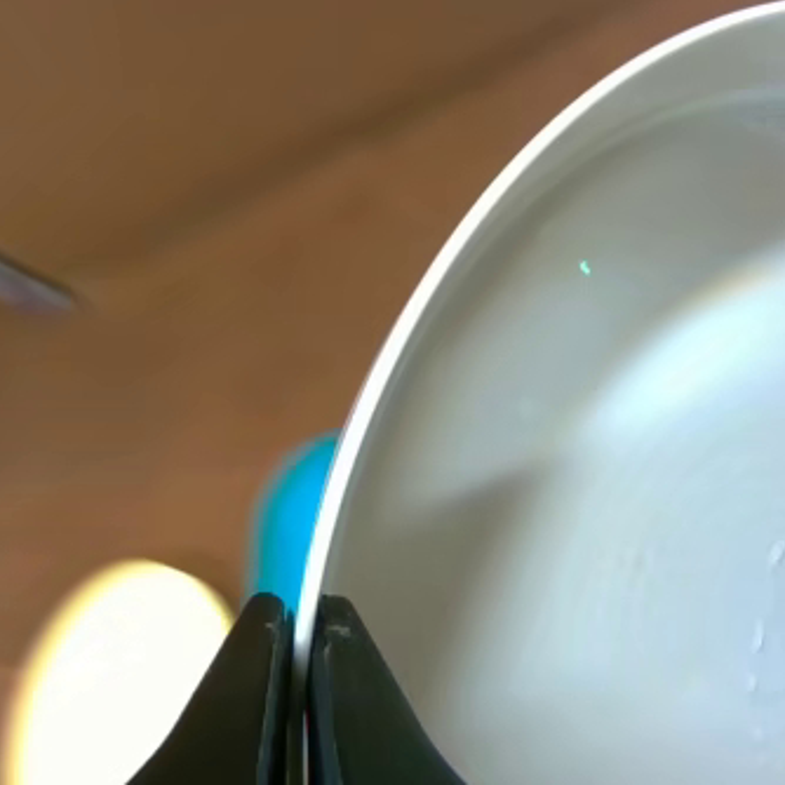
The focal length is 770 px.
Question: how far up or down should you move the gripper, in its own frame, to line up on the round pale yellow-green plastic plate at (121, 668)? Give it in metres.
Answer: down by 0.312 metres

Question: How far forward, along the gripper's axis, is the round pale yellow-green plastic plate at (121, 668) from the tips of the jaws? Give it in metres.
Answer: 0.276 metres

Question: teleop check: sideways distance from claw to the round pale yellow-green plastic plate at (121, 668)? Give it in metres.
Answer: left by 0.114 metres

